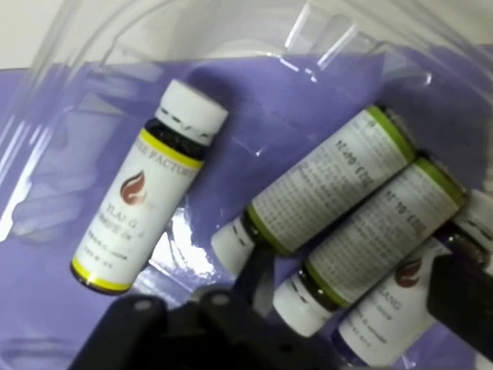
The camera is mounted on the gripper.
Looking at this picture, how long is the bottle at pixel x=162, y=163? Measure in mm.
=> 76
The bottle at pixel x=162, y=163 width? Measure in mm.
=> 22
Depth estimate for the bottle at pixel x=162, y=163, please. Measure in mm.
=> 150
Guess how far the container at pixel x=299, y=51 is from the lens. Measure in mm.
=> 168
